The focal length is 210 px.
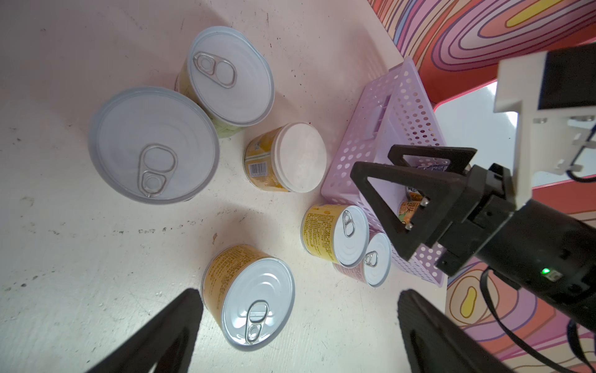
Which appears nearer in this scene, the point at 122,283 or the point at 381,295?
the point at 122,283

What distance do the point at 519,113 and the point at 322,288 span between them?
0.943 ft

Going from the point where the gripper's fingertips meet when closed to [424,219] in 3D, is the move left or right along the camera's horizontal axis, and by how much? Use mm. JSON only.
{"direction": "right", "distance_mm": 93}

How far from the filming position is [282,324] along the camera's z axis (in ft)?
0.664

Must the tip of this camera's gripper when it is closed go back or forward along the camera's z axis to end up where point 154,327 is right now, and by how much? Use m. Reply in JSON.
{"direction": "back", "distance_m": 0.021}

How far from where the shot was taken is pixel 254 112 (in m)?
0.187

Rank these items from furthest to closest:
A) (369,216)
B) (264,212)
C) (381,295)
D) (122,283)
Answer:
1. (381,295)
2. (369,216)
3. (264,212)
4. (122,283)

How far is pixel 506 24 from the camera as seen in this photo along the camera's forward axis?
427 mm

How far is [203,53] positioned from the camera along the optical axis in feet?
0.524

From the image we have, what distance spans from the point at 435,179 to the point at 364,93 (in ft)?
0.916

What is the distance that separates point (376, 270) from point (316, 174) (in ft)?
0.610

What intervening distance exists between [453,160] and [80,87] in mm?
338

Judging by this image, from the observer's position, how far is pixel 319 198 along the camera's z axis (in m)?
0.318

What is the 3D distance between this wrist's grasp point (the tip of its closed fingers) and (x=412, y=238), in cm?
11.1

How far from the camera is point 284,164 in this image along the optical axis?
19.0cm

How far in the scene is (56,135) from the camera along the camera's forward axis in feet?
0.499

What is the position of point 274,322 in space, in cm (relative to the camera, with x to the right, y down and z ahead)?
(-2.3, 12.3, 19.7)

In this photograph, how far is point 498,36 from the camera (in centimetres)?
45.1

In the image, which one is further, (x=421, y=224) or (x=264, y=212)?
(x=264, y=212)

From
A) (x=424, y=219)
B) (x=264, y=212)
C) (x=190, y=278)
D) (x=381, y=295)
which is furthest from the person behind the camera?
(x=381, y=295)

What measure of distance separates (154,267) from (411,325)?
8.06 inches

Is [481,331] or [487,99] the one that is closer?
[487,99]

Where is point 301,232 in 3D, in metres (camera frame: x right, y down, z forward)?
(0.004, 0.064, 0.293)

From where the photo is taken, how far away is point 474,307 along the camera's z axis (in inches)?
25.72

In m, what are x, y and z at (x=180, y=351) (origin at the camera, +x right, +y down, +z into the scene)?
(-0.047, 0.063, 0.083)

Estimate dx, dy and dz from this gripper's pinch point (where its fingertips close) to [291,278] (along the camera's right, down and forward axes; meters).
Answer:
(-0.007, 0.039, 0.114)

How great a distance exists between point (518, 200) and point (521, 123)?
4.7 cm
